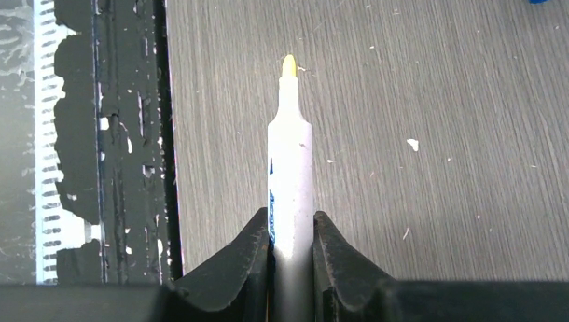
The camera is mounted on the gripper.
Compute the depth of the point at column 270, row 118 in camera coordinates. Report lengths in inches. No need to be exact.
13 inches
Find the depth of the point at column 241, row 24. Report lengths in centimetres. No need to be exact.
35 centimetres
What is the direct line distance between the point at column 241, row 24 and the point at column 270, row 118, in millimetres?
87 millimetres
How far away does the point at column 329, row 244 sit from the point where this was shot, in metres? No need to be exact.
0.11 metres
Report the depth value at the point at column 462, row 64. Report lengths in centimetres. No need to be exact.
29 centimetres
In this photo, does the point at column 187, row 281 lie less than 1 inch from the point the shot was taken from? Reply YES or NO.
NO
